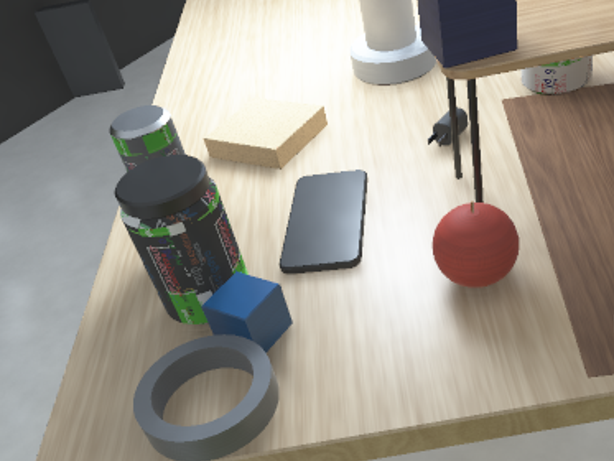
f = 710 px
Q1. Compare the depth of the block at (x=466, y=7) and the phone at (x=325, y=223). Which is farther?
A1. phone

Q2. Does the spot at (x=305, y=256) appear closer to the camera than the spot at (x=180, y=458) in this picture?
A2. No.

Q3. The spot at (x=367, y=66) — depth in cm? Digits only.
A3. 90.0

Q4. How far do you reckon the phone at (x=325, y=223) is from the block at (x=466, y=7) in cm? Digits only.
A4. 24.5

